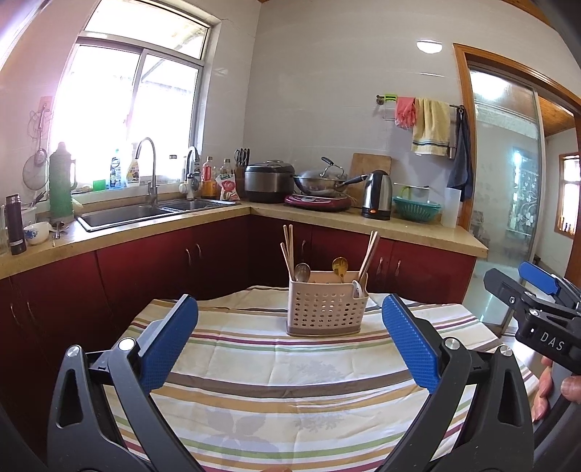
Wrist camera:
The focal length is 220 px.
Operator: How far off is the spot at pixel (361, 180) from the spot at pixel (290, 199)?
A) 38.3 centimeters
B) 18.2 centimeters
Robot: A
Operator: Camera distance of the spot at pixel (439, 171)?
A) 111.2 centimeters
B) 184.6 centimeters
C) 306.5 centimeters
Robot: A
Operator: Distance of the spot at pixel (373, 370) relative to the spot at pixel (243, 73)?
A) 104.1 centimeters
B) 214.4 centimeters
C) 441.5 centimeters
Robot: B
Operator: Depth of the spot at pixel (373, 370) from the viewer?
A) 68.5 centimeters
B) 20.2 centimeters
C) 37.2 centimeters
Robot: C
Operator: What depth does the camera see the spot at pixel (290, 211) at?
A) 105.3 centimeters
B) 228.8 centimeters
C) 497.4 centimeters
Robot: A
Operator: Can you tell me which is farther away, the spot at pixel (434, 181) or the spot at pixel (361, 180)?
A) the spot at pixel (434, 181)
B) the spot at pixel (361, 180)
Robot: A
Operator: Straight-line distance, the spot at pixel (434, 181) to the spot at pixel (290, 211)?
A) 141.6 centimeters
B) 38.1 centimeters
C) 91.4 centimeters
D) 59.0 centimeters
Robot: C
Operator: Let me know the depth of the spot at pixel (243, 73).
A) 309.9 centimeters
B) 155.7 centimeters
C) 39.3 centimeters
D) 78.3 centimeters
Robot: B
